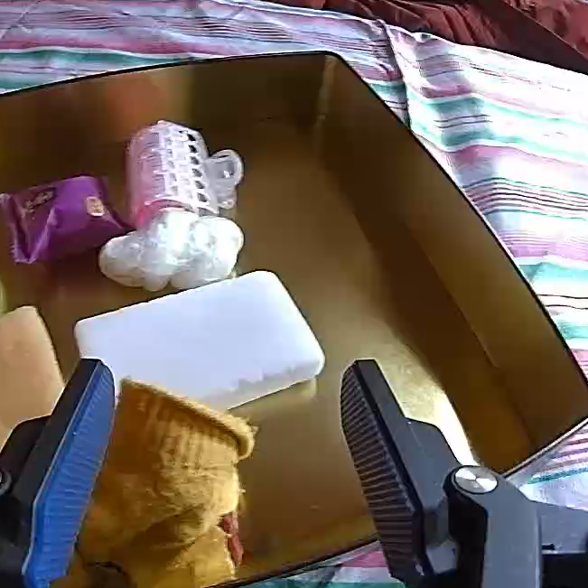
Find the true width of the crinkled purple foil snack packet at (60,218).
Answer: 5.8 centimeters
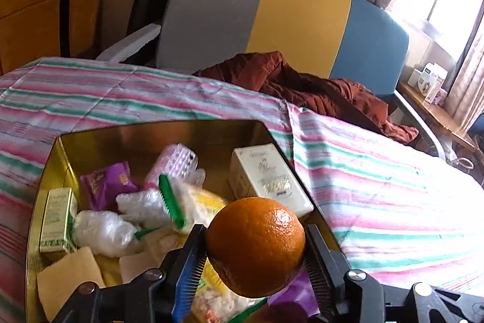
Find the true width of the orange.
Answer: 4.6 centimeters
